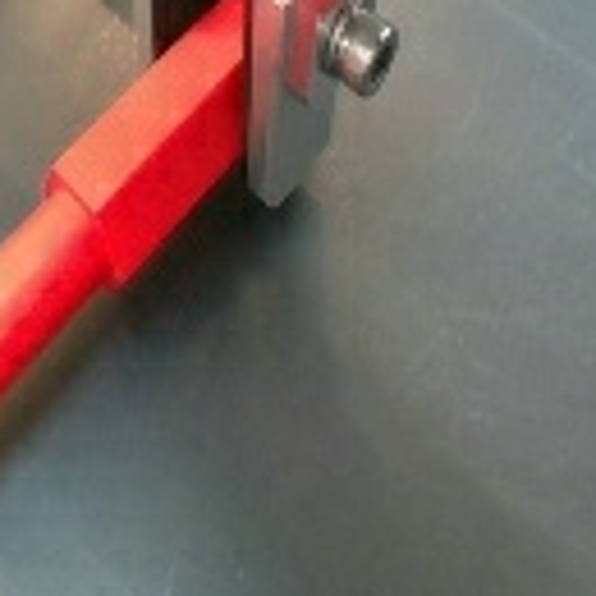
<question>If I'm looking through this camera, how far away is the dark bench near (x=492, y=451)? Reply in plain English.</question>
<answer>Looks like 135 mm.</answer>
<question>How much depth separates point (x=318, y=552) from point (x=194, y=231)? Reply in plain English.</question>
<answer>About 24 mm further away.</answer>
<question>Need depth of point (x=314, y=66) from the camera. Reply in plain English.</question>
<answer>Estimated at 128 mm.</answer>
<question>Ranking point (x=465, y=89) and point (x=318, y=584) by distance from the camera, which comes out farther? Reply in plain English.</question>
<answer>It would be point (x=465, y=89).</answer>
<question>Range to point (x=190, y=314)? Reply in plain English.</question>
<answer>It's roughly 140 mm from the lens.</answer>
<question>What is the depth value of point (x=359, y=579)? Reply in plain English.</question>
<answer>Somewhere near 123 mm.</answer>
